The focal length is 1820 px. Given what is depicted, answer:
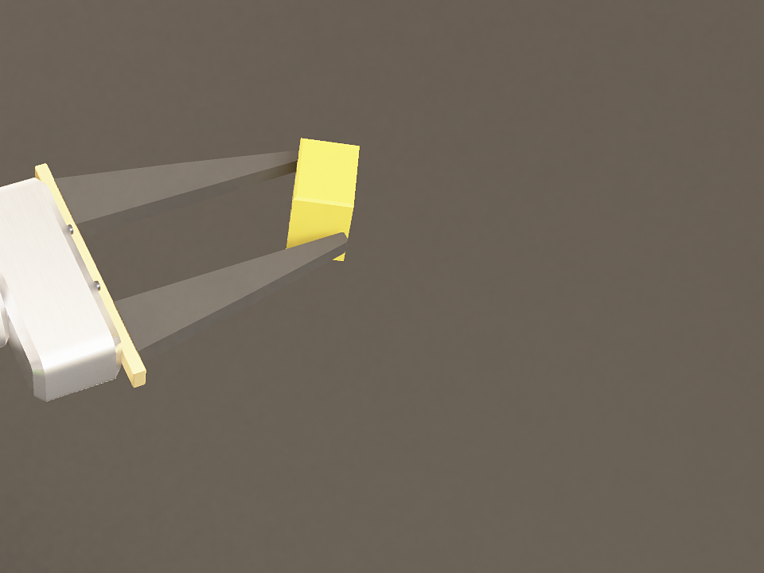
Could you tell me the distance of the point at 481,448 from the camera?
2185 mm

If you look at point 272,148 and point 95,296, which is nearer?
point 95,296

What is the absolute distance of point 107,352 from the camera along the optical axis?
0.80 meters

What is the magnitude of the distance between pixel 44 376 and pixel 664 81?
1.98 meters

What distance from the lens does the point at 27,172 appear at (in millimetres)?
2482

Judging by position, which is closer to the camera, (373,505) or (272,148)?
(373,505)

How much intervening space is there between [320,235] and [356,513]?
4.177 ft

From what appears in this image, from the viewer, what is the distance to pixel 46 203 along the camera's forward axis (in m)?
0.84

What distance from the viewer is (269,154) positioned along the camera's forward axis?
2.911 feet

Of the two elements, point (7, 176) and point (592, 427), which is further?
point (7, 176)

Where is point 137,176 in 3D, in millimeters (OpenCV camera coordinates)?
(-117, -53, 868)

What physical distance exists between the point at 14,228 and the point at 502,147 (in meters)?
1.77

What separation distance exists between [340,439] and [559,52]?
2.630 feet

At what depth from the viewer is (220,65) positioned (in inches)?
104.33

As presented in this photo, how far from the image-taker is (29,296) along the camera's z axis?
2.647 ft

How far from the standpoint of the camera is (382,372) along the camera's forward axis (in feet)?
7.42

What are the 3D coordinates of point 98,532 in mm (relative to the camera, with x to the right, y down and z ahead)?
(-324, 281, 2080)
